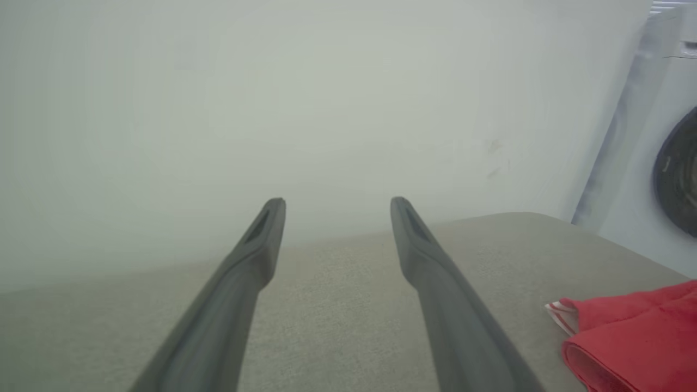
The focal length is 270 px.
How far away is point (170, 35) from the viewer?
40.4cm

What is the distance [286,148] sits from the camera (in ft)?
1.727

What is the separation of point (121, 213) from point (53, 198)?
3.93 inches

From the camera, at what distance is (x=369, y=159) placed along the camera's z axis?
602 mm

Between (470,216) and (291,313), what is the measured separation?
66.0 centimetres

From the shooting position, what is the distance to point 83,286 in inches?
12.36

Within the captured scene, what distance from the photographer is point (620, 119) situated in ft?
2.801

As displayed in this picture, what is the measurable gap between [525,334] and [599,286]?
172 mm

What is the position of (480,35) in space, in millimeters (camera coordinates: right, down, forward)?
(303, -346, 604)

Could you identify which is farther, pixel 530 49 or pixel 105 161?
pixel 530 49

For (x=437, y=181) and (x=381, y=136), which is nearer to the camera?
(x=381, y=136)

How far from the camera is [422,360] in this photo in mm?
231

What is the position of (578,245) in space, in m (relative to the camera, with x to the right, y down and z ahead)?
(0.386, 0.101, 0.435)

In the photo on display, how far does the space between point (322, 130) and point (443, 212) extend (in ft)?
1.373

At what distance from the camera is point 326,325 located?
263 millimetres

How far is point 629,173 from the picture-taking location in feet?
2.761
